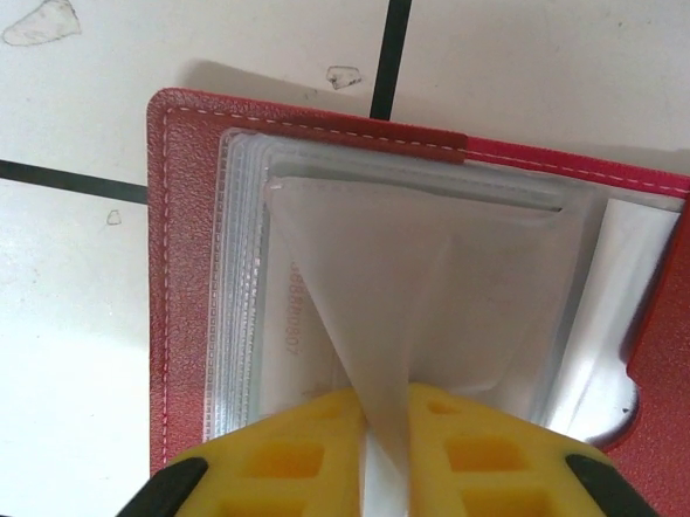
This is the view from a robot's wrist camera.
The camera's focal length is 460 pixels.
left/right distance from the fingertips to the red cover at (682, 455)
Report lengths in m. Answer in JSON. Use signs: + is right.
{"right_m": 0.067}
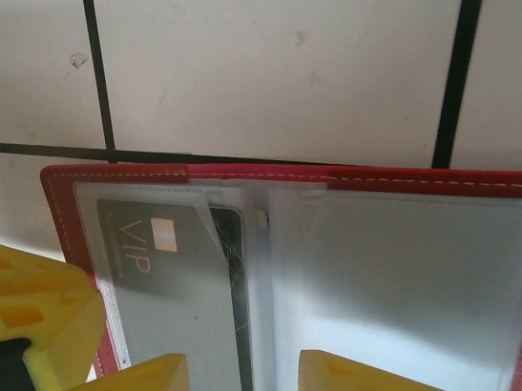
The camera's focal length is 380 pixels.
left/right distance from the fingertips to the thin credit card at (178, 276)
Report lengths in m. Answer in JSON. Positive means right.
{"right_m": -0.021}
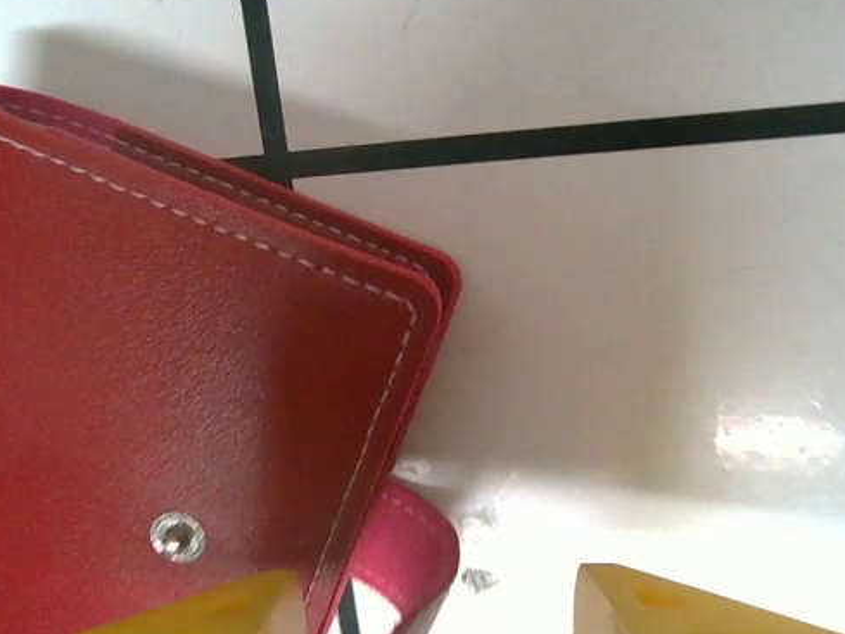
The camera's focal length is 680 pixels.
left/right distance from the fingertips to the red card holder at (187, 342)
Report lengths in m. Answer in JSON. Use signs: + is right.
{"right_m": -0.034}
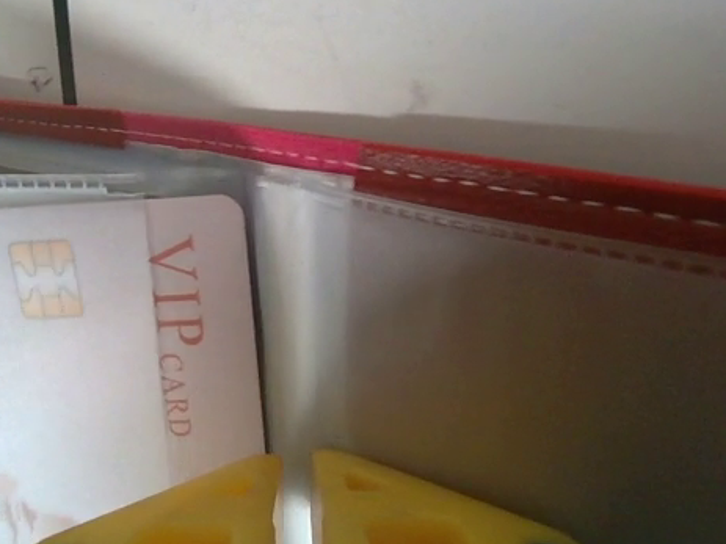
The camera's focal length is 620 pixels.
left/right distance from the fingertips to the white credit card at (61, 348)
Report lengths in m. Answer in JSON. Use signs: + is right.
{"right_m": -0.032}
